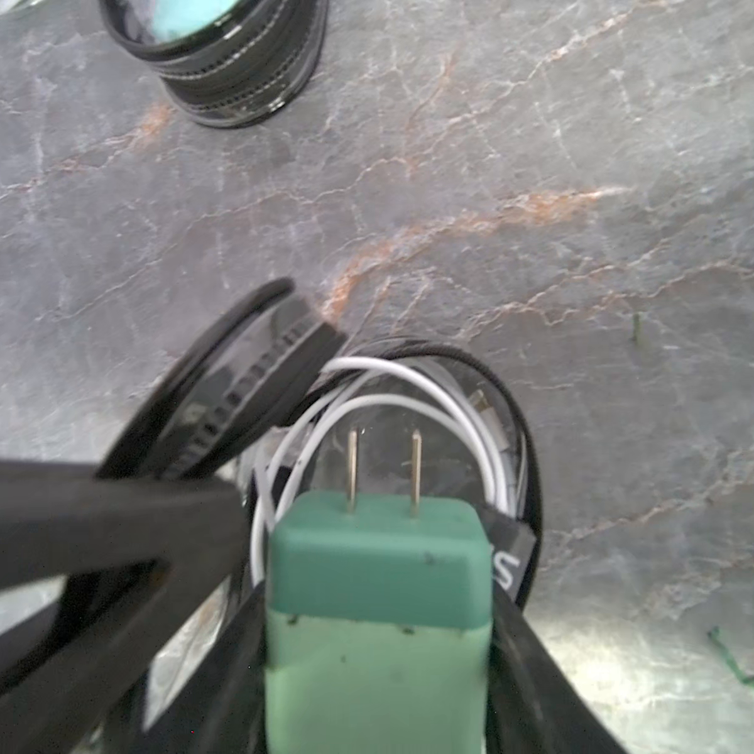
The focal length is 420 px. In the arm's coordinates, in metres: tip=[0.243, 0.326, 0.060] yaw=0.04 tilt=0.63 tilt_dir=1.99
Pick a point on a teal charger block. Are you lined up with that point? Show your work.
Teal charger block: at (380, 587)
Going straight down, the gripper lands at: (375, 607)
Offset right in the image ≈ 0.008 m
Offset up in the image ≈ 0.013 m
Image right, in the arm's axes = (cos(yaw), sin(yaw)) = (cos(0.04), sin(0.04)) = (0.999, 0.040)
Image up, in the arm's axes = (-sin(yaw), cos(yaw)) = (-0.040, 0.999)
Move = offset right · image right + offset up · image up = 0.008 · (0.999, 0.040) + 0.013 · (-0.040, 0.999) = (0.007, 0.013) m
Target = tip + move = (0.243, 0.326) + (0.007, 0.013) = (0.250, 0.339) m
Distance to move = √(0.007² + 0.013²) = 0.015 m
Lined up (within 0.02 m)? 0.015 < 0.02, so yes
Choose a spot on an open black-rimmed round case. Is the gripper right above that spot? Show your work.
Open black-rimmed round case: at (518, 457)
Going straight down, the gripper lands at: (375, 607)
Offset right in the image ≈ 0.034 m
Offset up in the image ≈ 0.029 m
Image right, in the arm's axes = (cos(yaw), sin(yaw)) = (cos(0.04), sin(0.04)) = (0.999, 0.040)
Image up, in the arm's axes = (-sin(yaw), cos(yaw)) = (-0.040, 0.999)
Move = offset right · image right + offset up · image up = 0.034 · (0.999, 0.040) + 0.029 · (-0.040, 0.999) = (0.033, 0.030) m
Target = tip + move = (0.243, 0.326) + (0.033, 0.030) = (0.276, 0.356) m
Distance to move = √(0.033² + 0.030²) = 0.045 m
Lined up (within 0.02 m)? 0.045 ≥ 0.02, so no
